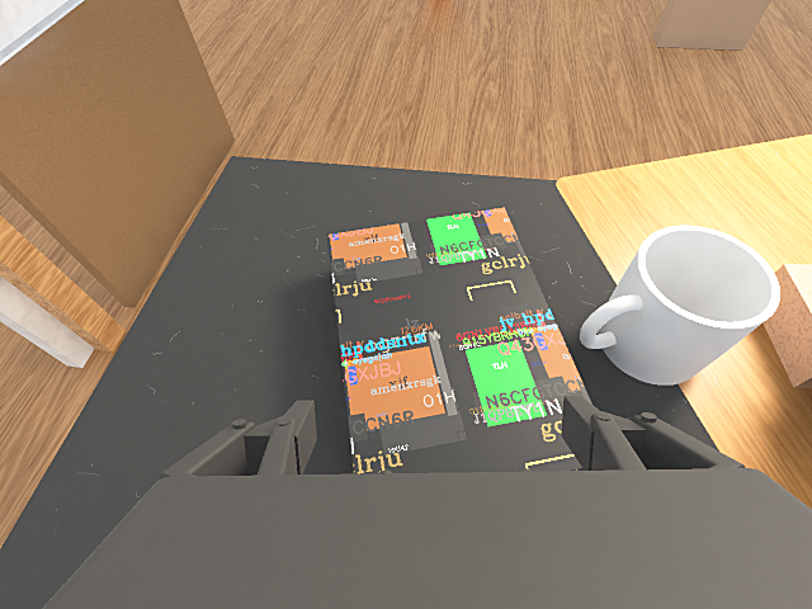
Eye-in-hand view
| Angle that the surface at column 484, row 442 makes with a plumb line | 90 deg |
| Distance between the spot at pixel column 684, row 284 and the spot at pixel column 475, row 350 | 0.172 m |
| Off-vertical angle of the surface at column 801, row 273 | 90 deg |
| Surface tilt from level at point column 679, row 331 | 90 deg |
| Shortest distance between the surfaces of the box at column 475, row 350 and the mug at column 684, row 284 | 0.014 m |
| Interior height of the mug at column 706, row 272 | 0.079 m |
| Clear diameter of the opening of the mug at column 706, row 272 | 0.071 m |
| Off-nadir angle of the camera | 34 deg |
